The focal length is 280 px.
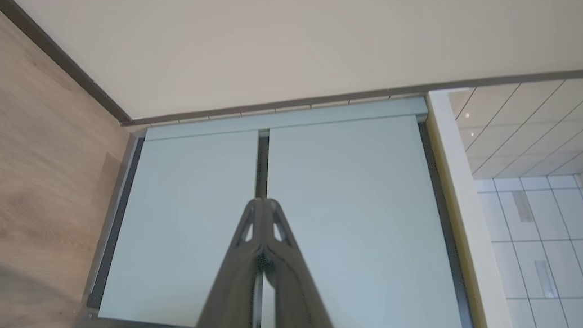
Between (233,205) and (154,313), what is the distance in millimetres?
284

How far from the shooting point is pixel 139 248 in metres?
0.61

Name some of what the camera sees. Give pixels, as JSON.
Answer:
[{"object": "dark skirting", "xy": [46, 42]}]

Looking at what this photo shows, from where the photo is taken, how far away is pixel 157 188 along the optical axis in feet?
2.20

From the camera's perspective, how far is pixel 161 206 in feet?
2.13

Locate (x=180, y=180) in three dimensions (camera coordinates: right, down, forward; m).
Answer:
(-0.278, 0.043, 0.669)

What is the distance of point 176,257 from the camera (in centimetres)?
59.0

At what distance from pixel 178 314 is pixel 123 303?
14.1 centimetres

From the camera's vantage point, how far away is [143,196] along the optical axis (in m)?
0.67

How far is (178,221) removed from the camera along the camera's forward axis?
2.047 feet

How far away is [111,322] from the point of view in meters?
0.57

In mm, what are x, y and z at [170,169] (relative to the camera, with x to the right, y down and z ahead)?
(-314, 14, 689)

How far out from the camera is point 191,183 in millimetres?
661
